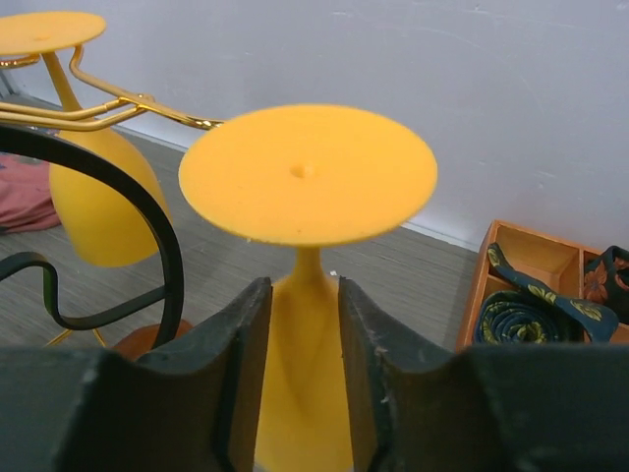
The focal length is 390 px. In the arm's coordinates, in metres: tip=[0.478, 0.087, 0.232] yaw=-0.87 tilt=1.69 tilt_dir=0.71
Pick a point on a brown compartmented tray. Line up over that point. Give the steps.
Brown compartmented tray: pixel (551, 260)
Spot straight below the gripper: (303, 286)
Offset right in the image ≈ 0.269 m
Offset up in the image ≈ 0.188 m
Image right, in the arm's axes = (cos(yaw), sin(yaw)) = (cos(-0.87), sin(-0.87)) = (0.645, -0.764)
Image up, in the arm's axes = (-sin(yaw), cos(yaw)) = (0.764, 0.645)
Move = offset right * image right + offset up * image up = 0.269 * (0.645, -0.764) + 0.188 * (0.764, 0.645) = (0.317, -0.084) m
Goal = tip + move = (0.478, 0.087) + (0.317, -0.084) = (0.795, 0.003) m
Length of the move = sqrt(0.317^2 + (-0.084)^2) = 0.328 m
Lined up before the move (within 0.02 m)? 0.328 >= 0.02, so no
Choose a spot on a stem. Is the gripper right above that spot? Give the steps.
Stem: pixel (60, 81)
Spot straight below the gripper: (303, 286)
Offset right in the image ≈ -0.154 m
Offset up in the image ≈ 0.143 m
Image right, in the arm's axes = (cos(yaw), sin(yaw)) = (cos(-0.87), sin(-0.87)) = (0.645, -0.764)
Image up, in the arm's axes = (-sin(yaw), cos(yaw)) = (0.764, 0.645)
Move = offset right * image right + offset up * image up = -0.154 * (0.645, -0.764) + 0.143 * (0.764, 0.645) = (0.010, 0.210) m
Goal = tip + move = (0.478, 0.087) + (0.010, 0.210) = (0.488, 0.297) m
Length of the move = sqrt(0.010^2 + 0.210^2) = 0.210 m
Lined up (within 0.02 m)? 0.210 >= 0.02, so no
